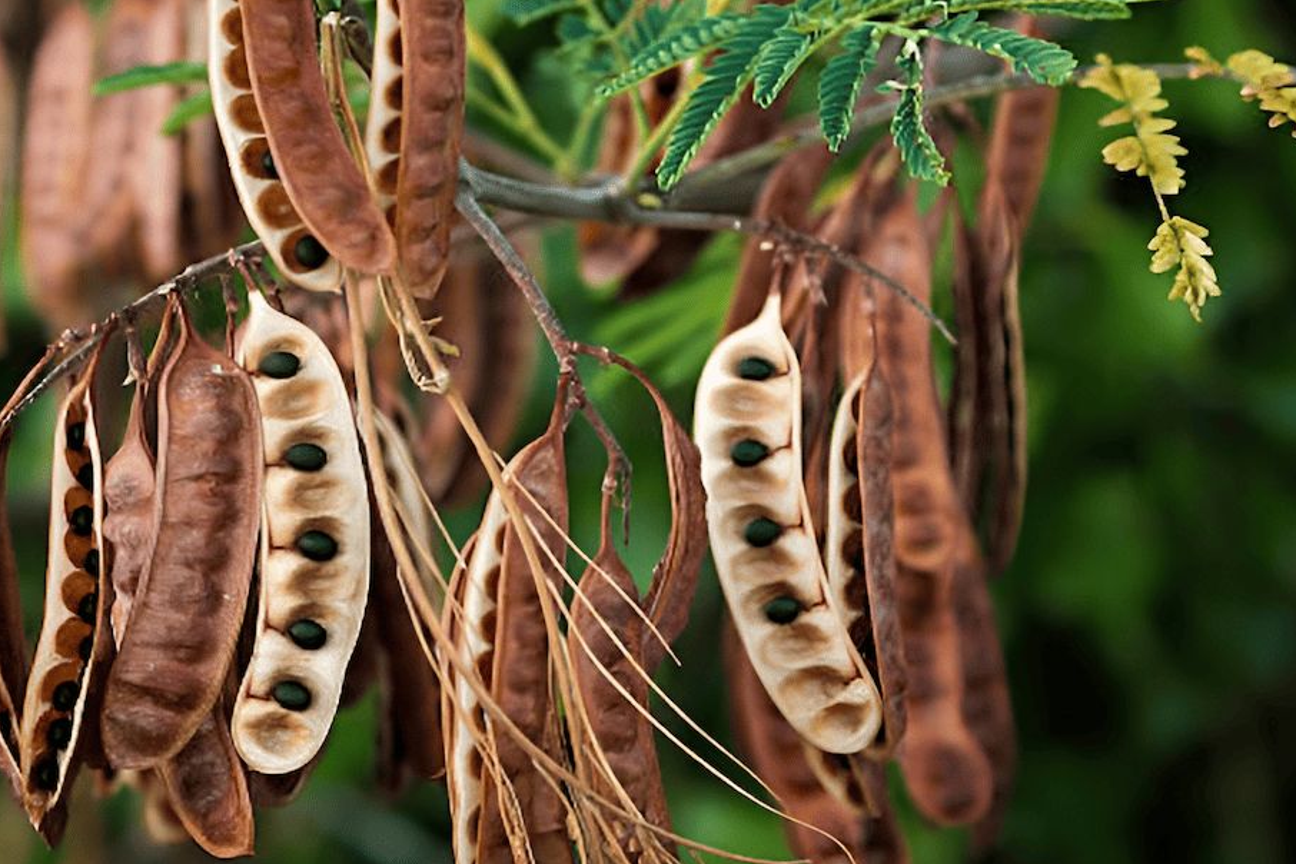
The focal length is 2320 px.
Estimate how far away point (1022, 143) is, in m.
0.637
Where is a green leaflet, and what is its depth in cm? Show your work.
Location: (717, 90)
Edge pixels: (661, 188), (773, 6)
Size in the image = √((773 − 661)² + (188 − 6)²) = 214 px
True size ≈ 4.8 cm
Depth = focal length × true size ÷ size in the image = 2320 × 4.8 ÷ 214 = 52.0 cm
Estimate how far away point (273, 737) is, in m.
0.500
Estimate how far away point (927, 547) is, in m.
0.577
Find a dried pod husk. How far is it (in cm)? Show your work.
Location: (66, 617)
Edge pixels: (49, 843), (105, 335)
Size in the image = √((105 − 49)² + (843 − 335)²) = 511 px
True size ≈ 11.0 cm
Depth = focal length × true size ÷ size in the image = 2320 × 11.0 ÷ 511 = 49.9 cm
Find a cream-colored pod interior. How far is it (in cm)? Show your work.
Location: (301, 544)
Edge pixels: (293, 767), (303, 325)
Size in the image = √((303 − 293)² + (767 − 325)²) = 442 px
True size ≈ 9.3 cm
Depth = focal length × true size ÷ size in the image = 2320 × 9.3 ÷ 442 = 48.8 cm
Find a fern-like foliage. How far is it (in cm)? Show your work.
Location: (1160, 176)
Edge pixels: (1105, 56), (1202, 316)
Size in the image = √((1202 − 1105)² + (316 − 56)²) = 278 px
True size ≈ 5.9 cm
Depth = focal length × true size ÷ size in the image = 2320 × 5.9 ÷ 278 = 49.2 cm
